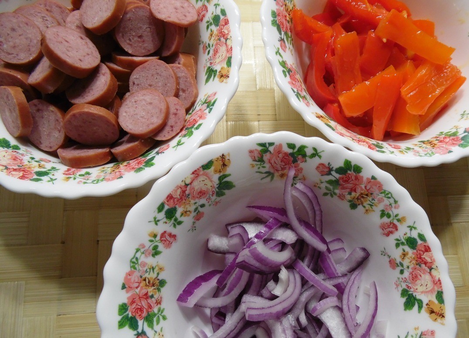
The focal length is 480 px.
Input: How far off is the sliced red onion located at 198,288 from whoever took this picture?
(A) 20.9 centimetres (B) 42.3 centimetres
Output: A
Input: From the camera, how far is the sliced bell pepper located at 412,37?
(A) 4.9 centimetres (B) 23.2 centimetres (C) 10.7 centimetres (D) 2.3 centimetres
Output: B
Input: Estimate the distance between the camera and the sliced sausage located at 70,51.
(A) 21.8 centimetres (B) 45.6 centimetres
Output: A
